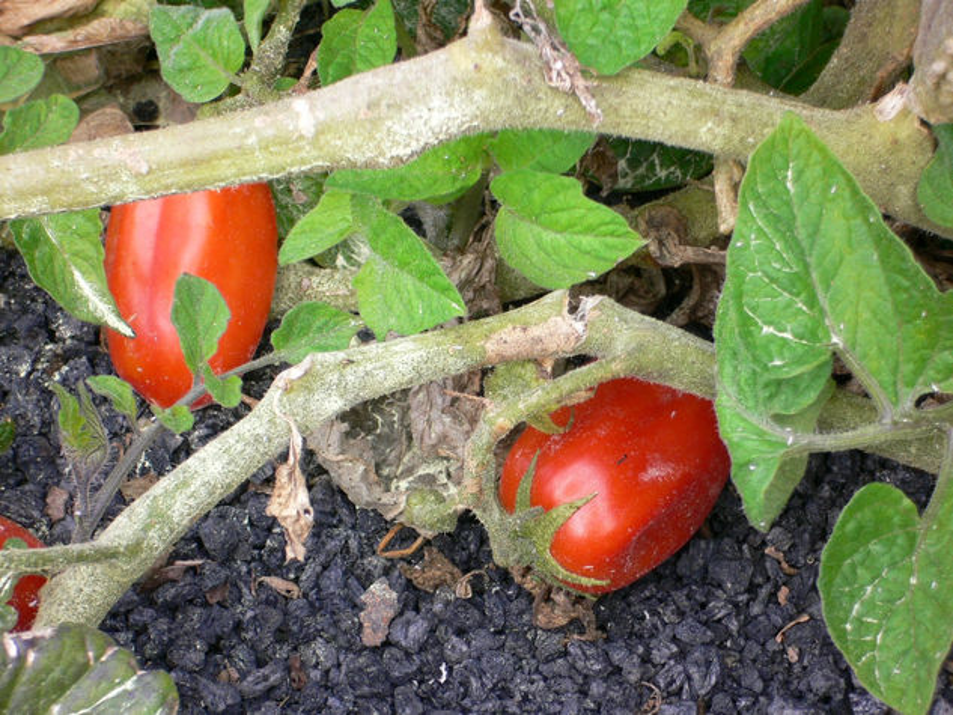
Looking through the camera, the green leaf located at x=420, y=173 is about 41.5 centimetres away.
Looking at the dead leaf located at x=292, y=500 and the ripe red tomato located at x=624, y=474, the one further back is the ripe red tomato.
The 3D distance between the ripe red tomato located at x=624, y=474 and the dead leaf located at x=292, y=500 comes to 11.0 centimetres.
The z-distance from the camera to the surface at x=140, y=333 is 48.6 centimetres.
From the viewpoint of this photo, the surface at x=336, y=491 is 51.6 centimetres away.
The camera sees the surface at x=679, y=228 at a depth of 50.1 centimetres.
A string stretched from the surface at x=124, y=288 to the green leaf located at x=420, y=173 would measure 11.9 centimetres.
